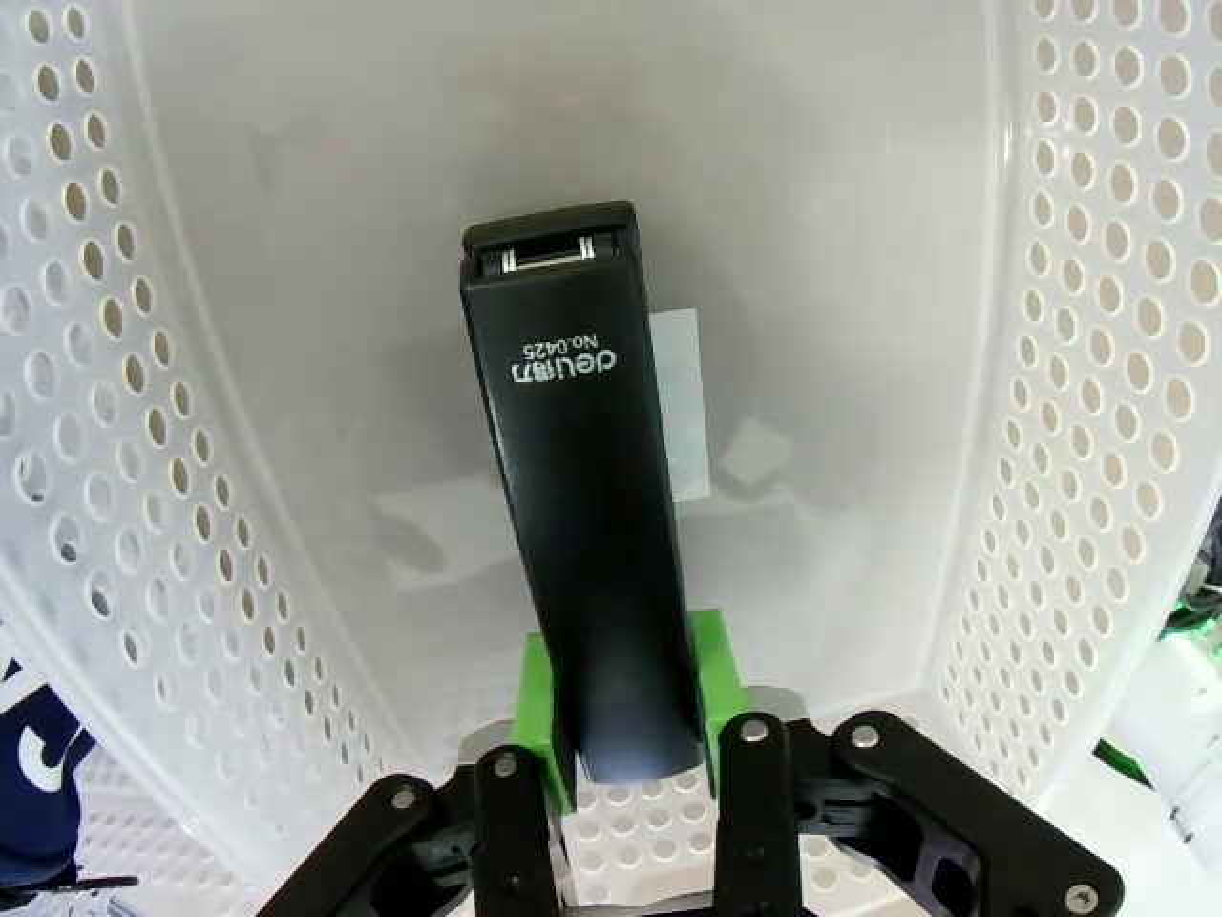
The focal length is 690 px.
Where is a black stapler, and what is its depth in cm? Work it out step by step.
Location: (575, 497)
Edges: (511, 510), (670, 488)
Size in the image = sqrt((670 - 511)^2 + (510 - 488)^2) = 161 px
Actual size ≈ 2.6 cm
Depth = focal length * actual size / size in the image = 690 * 2.6 / 161 = 11.1 cm
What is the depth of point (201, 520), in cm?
13.1
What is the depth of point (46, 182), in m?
0.083
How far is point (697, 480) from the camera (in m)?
0.168
